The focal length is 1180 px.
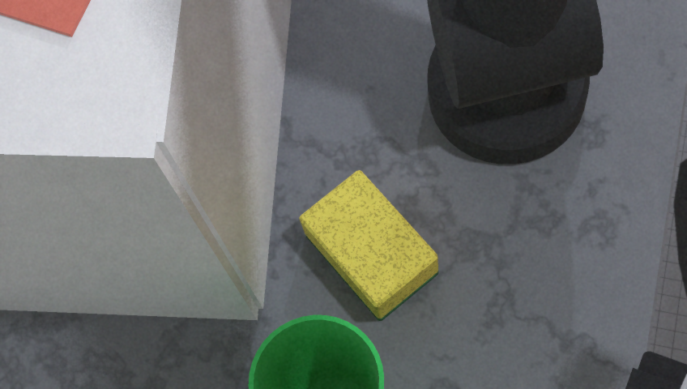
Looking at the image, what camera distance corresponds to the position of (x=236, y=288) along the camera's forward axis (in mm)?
758

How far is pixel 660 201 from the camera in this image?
0.837 m

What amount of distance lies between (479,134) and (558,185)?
0.071 m

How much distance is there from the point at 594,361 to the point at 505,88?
7.75 inches

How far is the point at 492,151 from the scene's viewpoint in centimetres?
83.6

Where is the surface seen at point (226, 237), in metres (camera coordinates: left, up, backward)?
(0.070, -0.026, -0.705)

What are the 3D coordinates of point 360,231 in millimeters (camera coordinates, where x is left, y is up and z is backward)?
(-12, -25, -808)

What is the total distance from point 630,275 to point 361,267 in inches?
7.43

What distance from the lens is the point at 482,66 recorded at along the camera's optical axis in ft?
2.443

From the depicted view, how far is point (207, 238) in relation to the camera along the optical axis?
67.1 centimetres

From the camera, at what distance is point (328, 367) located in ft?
2.598

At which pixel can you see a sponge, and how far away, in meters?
[369,245], 0.803 meters

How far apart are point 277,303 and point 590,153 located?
0.250 meters

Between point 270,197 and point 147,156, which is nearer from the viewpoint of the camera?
point 147,156

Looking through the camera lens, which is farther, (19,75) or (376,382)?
(376,382)

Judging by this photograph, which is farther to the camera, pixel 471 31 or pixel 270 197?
pixel 270 197

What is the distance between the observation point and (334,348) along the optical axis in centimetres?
75.6

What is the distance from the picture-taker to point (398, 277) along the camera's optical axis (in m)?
0.794
